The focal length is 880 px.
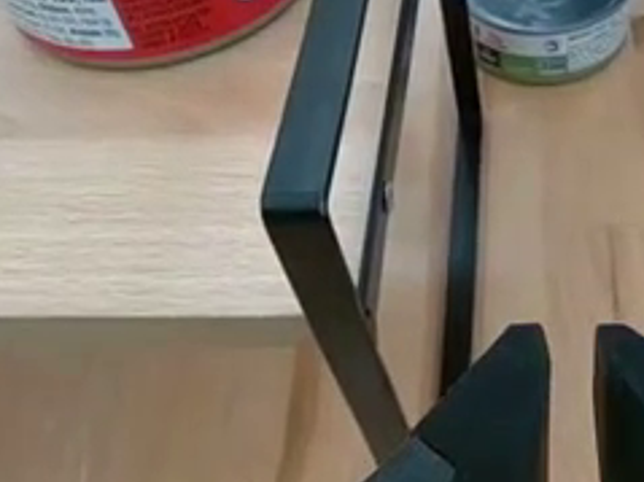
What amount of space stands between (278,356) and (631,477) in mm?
275

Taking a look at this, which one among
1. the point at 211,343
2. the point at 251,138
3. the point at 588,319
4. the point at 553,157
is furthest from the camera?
the point at 553,157

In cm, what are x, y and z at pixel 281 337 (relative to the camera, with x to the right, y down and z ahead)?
(-0.7, 2.0, 18.1)

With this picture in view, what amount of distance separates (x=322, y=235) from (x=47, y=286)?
2.84 inches

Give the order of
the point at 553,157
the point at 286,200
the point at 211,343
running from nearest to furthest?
the point at 286,200, the point at 211,343, the point at 553,157

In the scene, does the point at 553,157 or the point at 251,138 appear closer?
the point at 251,138

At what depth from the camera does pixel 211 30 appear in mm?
220

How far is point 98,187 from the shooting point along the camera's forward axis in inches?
8.31

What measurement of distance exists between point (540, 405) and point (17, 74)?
199mm

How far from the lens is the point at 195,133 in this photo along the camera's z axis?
0.712ft

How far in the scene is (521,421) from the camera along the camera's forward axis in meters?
0.077

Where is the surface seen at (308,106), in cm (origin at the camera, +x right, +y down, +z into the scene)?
(-0.2, -2.4, 15.9)

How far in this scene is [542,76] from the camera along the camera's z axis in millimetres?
410

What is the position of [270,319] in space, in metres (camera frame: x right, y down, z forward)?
(-0.009, 0.015, 0.177)

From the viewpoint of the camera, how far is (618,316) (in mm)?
332

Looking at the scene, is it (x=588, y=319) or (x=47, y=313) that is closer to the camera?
(x=47, y=313)

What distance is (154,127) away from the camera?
8.70 inches

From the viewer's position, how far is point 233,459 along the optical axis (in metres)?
0.329

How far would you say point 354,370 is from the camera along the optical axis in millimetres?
181

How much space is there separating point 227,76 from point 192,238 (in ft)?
0.176

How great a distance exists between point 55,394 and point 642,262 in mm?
239

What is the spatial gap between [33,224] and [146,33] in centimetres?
5.2
